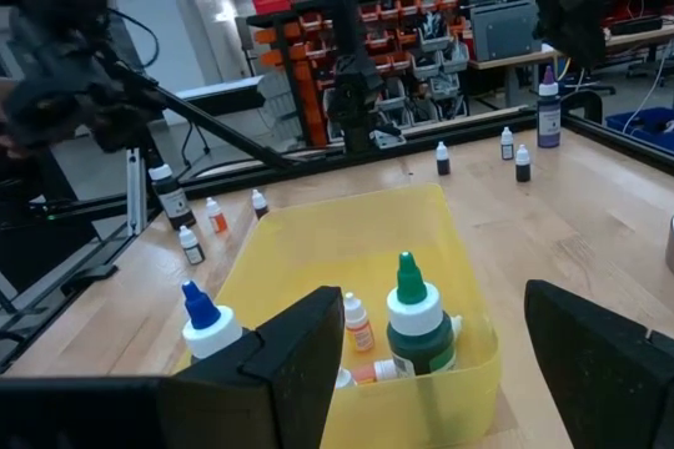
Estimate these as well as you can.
Operator: Measure how far the green-capped bottle at (411, 327) is from the gripper's fingertips. (in centimeters) Use a full sentence.
Robot: Right now, the green-capped bottle at (411, 327) is 9.0 centimeters from the gripper tips.
Operator: How far left or right of the fingertips is the blue-capped bottle at (210, 331)? (in centimeters) Use a full sentence.
Robot: Relative to the jaws, the side-to-side position of the blue-capped bottle at (210, 331) is 10.8 centimeters left.
Operator: To aim straight at the blue-capped bottle at (210, 331), how far up or down in the gripper's frame should the gripper travel? (in centimeters) Use a full sentence.
Robot: Aligning the fingers with the blue-capped bottle at (210, 331), as seen in the wrist camera, takes a vertical move of 6.8 centimeters down.
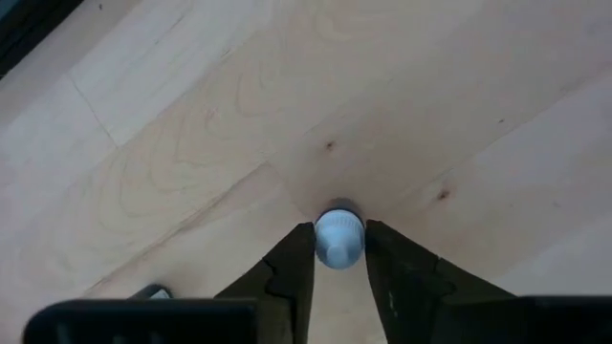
Operator: Measure how far the tiny bottle is from the gripper's fingertips. (in centimeters) Use a full sentence.
Robot: Right now, the tiny bottle is 1.3 centimeters from the gripper tips.
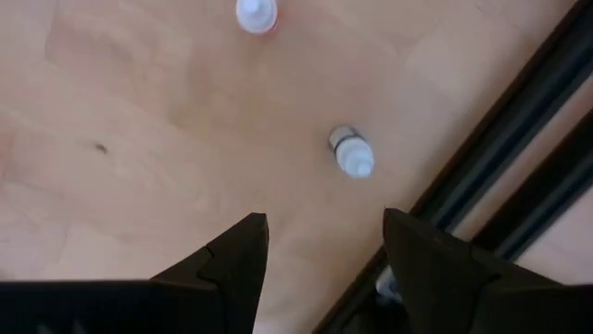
Operator: Measure how far the white-capped bottle at (350, 152) is from the gripper's fingertips. (in centimeters) Use a full sentence.
Robot: Right now, the white-capped bottle at (350, 152) is 5.4 centimeters from the gripper tips.
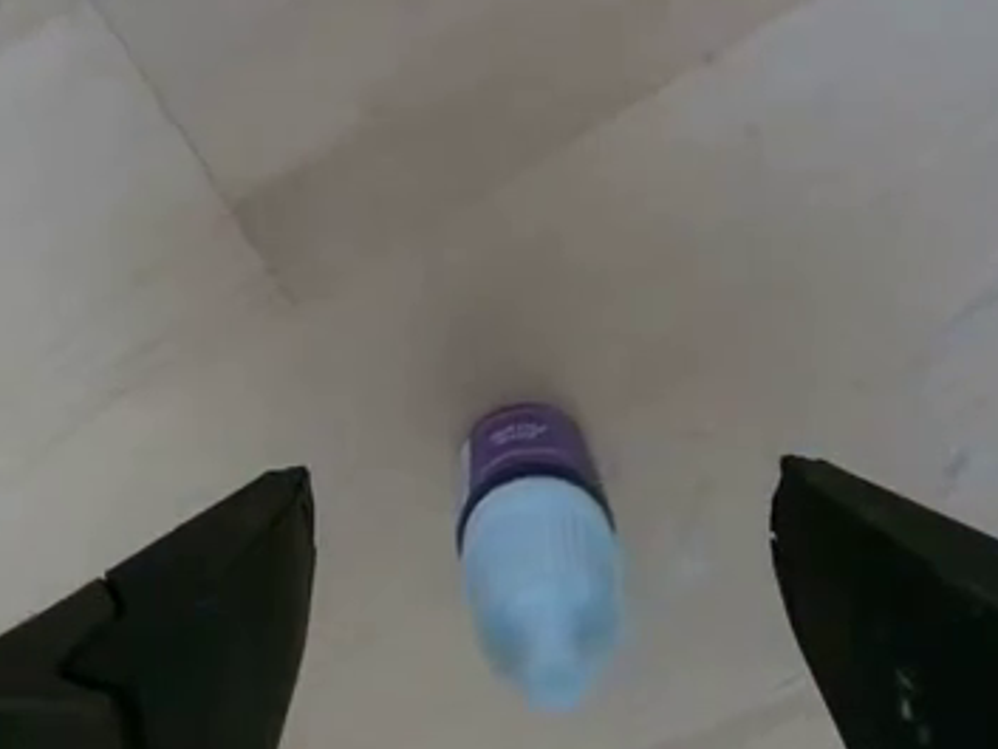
Operator: Measure how far the purple cap at (532, 549) is from the gripper's fingertips. (in centimeters) Use a full sentence.
Robot: Right now, the purple cap at (532, 549) is 1.6 centimeters from the gripper tips.
